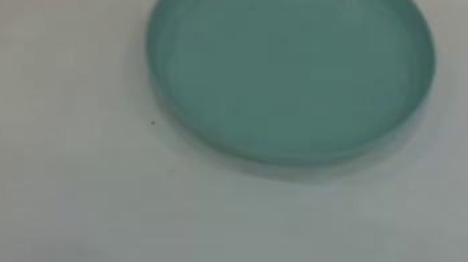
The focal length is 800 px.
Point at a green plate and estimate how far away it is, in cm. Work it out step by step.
Pixel: (292, 54)
Edges: (147, 55), (434, 55)
Apparent size = 434 - 147 = 287 px
Physical size ~ 20.5 cm
Depth = focal length * physical size / apparent size = 800 * 20.5 / 287 = 57.1 cm
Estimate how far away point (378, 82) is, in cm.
58.0
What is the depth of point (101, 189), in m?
0.535
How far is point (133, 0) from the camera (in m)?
0.628
